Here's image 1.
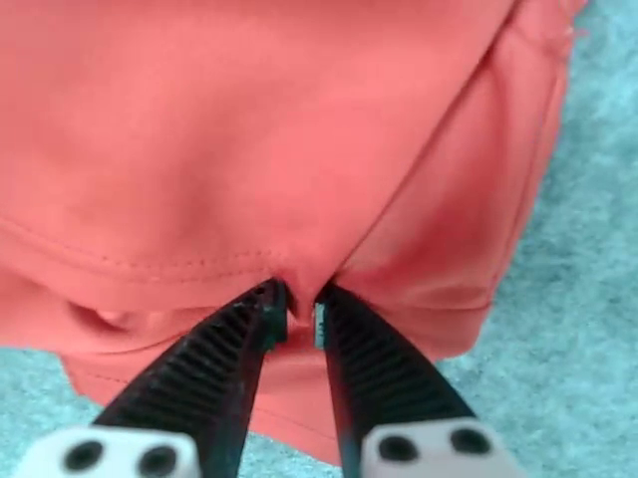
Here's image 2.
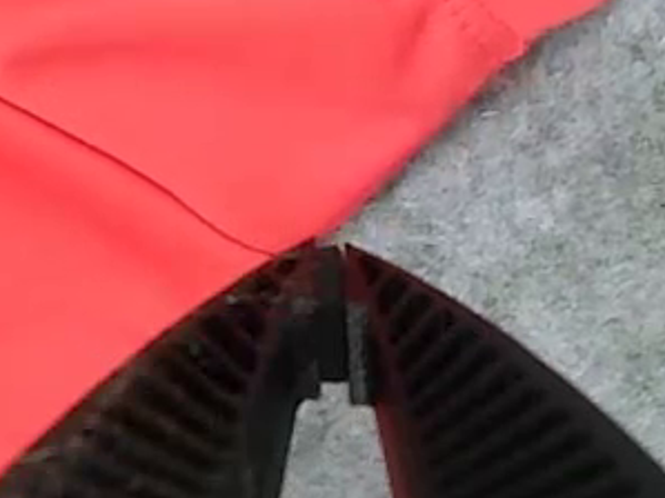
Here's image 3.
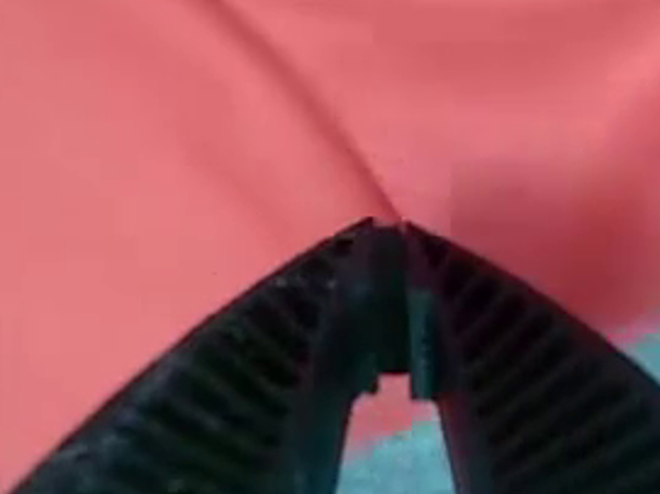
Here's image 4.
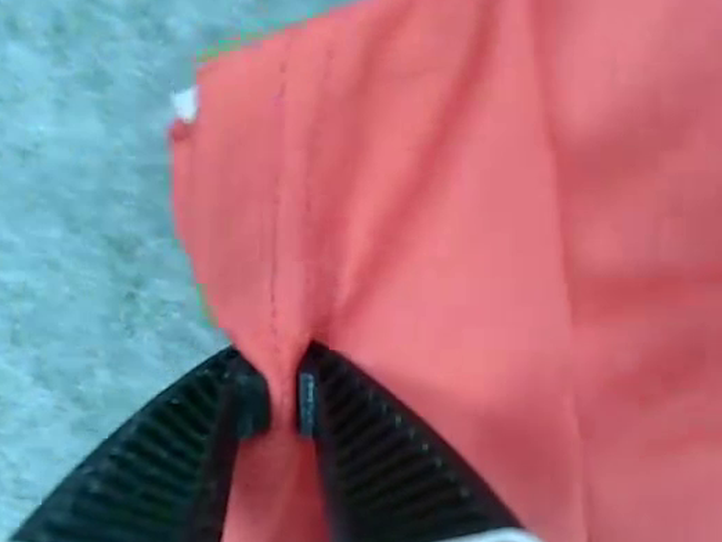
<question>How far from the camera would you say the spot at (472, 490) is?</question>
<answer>It's about 92 millimeters away.</answer>
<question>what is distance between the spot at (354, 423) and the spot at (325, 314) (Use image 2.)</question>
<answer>About 96 millimeters.</answer>
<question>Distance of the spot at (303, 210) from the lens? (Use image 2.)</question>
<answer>That's 184 millimeters.</answer>
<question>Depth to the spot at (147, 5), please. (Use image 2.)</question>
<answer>170 millimeters or so.</answer>
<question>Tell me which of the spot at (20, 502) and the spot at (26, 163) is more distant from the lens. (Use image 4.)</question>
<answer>My answer is the spot at (20, 502).</answer>
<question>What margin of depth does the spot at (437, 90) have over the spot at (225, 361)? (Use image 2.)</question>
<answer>By about 65 millimeters.</answer>
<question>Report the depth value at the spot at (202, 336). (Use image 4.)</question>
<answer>123 millimeters.</answer>
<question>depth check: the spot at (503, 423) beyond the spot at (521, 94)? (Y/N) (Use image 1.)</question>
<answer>Y.</answer>
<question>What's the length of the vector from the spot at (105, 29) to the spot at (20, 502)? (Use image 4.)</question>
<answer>My estimate is 120 millimeters.</answer>
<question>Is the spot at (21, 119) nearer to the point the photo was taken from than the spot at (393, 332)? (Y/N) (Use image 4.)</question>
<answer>Y.</answer>
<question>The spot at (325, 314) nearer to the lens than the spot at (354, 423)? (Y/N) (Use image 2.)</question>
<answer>Y.</answer>
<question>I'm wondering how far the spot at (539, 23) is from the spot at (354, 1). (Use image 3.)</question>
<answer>Looks like 25 millimeters.</answer>
